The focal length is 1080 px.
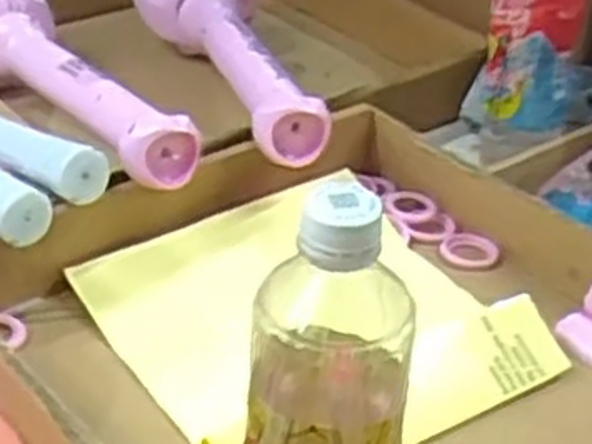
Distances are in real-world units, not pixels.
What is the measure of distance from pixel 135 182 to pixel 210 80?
0.241 meters

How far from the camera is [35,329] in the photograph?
62.6 cm

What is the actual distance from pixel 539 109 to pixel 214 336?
289 millimetres

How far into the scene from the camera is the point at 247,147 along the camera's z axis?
71.8 centimetres

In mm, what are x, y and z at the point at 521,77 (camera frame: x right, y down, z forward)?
(154, -98, 748)

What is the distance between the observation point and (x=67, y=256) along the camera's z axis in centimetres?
65.1

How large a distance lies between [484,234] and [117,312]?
9.67 inches

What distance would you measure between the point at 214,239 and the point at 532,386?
21.3 cm

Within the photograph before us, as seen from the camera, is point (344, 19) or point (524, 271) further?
point (344, 19)

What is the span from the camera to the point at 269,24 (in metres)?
0.979

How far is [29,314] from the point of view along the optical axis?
0.638m

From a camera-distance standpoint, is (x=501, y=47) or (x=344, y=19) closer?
(x=501, y=47)

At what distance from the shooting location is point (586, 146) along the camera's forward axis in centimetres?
78.0

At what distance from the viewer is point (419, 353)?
58.7 cm

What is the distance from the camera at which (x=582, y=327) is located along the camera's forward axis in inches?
24.91

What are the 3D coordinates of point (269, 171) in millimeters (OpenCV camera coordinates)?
(-17, -32, 698)

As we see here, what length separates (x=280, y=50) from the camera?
3.151 ft

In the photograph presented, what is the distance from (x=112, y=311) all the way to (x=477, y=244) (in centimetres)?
24.5

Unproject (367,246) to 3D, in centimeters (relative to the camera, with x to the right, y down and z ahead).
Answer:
(2.6, 0.9, 39.4)

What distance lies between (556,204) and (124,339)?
306 millimetres
